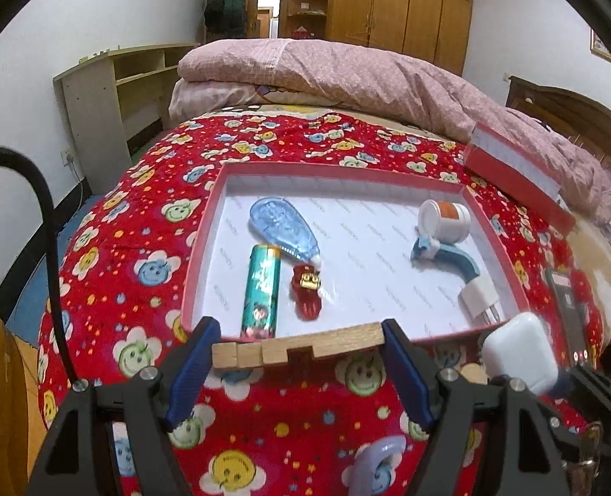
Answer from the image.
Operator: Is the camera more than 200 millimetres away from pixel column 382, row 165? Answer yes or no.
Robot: yes
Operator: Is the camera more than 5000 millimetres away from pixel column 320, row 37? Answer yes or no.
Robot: no
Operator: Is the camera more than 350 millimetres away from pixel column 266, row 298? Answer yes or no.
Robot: no
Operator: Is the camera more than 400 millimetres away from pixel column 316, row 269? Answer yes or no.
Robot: no
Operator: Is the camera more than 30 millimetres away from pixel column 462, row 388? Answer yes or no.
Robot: yes
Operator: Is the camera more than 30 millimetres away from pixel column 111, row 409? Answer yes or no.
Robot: yes
